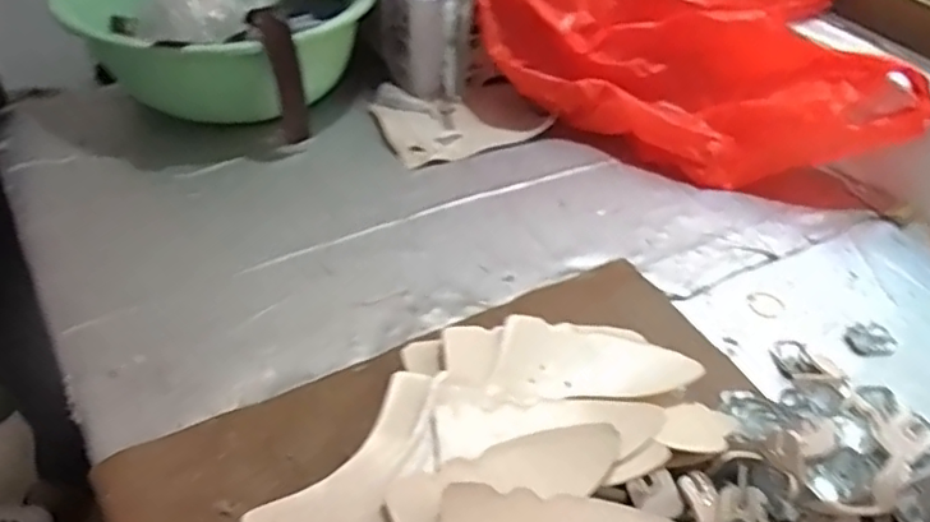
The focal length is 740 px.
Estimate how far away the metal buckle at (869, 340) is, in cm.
64.5
